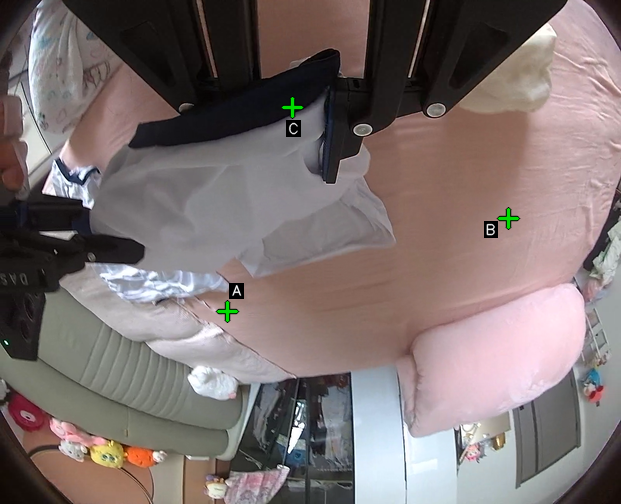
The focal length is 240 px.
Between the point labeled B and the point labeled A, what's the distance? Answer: approx. 71.2 cm
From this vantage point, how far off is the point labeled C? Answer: approx. 7.0 cm
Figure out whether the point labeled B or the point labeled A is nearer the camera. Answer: the point labeled B
